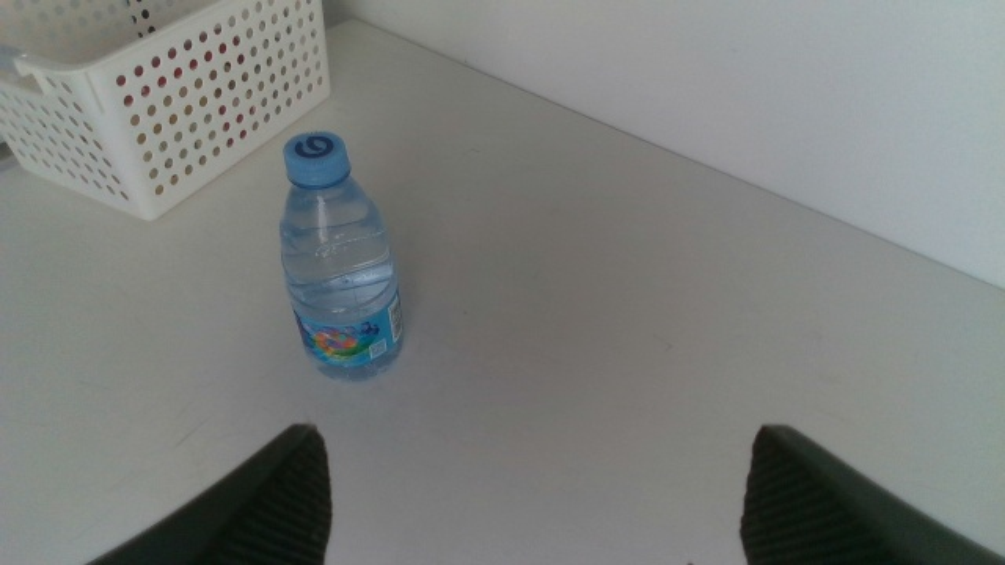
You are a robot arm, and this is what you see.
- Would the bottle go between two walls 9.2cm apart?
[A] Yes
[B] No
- A
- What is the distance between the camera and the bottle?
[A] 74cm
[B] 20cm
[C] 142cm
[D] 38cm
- D
